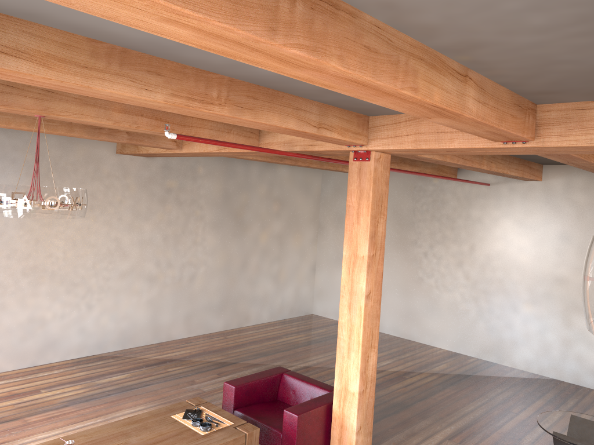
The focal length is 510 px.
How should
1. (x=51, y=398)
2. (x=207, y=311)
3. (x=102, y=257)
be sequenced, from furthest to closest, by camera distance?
(x=207, y=311) → (x=102, y=257) → (x=51, y=398)

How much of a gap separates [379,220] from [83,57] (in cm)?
306

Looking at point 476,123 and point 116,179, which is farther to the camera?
point 116,179

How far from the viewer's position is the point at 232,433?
439 cm

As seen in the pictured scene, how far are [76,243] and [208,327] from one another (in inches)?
118

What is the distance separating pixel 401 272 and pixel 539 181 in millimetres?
3056

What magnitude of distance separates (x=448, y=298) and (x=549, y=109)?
6.29 meters

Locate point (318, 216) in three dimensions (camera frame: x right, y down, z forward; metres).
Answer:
(0.49, 0.41, 11.53)

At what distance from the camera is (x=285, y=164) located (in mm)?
8370

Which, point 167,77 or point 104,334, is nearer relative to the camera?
point 167,77

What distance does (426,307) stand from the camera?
31.7 ft

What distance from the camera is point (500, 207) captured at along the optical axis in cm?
881

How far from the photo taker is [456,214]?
9.34 metres

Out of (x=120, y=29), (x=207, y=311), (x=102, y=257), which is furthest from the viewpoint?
(x=207, y=311)

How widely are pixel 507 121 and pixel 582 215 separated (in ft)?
18.3

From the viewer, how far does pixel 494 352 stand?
877cm

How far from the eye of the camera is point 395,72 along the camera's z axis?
2.34 metres

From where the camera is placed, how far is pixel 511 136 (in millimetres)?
3573

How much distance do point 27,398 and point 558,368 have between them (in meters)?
7.59

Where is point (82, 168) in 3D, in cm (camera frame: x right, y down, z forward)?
(-315, -44, 753)

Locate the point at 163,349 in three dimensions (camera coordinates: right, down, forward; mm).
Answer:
(-2157, 2437, 8290)

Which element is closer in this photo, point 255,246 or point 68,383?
point 68,383

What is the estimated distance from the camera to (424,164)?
27.8ft
